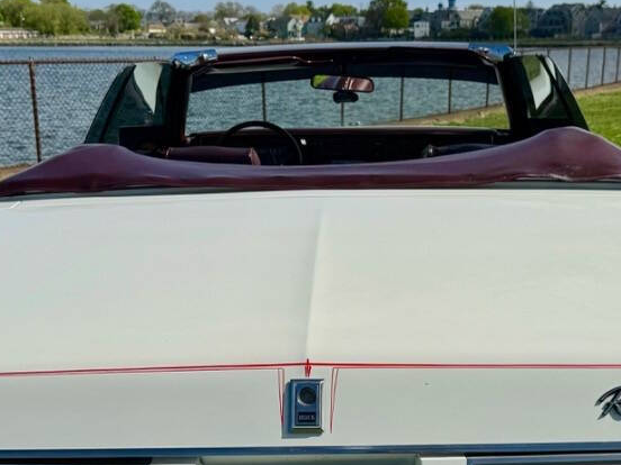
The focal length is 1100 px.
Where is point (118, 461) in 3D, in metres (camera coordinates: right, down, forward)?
(-0.36, 0.43, 2.08)

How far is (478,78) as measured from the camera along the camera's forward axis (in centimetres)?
476

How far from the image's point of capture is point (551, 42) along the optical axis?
41591 millimetres

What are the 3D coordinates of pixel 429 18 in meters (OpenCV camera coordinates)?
(1.88, -3.35, 17.48)

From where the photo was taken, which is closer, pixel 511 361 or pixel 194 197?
pixel 511 361

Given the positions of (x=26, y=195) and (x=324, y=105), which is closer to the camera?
(x=26, y=195)

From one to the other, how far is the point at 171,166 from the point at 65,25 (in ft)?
134

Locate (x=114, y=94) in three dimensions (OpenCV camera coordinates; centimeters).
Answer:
(-73, -51, 421)

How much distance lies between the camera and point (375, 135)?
16.6ft

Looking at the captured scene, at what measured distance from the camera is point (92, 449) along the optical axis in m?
2.07

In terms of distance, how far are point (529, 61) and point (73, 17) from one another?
4049 centimetres

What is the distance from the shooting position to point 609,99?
2593 cm

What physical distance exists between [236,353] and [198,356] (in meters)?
0.07

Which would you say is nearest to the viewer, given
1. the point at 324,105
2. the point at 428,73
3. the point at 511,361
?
the point at 511,361

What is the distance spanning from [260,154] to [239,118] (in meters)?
9.05

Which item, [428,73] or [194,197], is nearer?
[194,197]

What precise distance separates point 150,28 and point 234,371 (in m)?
37.6

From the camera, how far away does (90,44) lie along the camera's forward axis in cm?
3936

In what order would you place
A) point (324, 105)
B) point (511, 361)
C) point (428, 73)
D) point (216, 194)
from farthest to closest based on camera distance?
point (324, 105)
point (428, 73)
point (216, 194)
point (511, 361)

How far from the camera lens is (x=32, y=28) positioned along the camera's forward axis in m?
43.8

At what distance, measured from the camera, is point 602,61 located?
3266 cm

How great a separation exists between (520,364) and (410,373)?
21 centimetres

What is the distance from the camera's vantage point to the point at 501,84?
463 centimetres
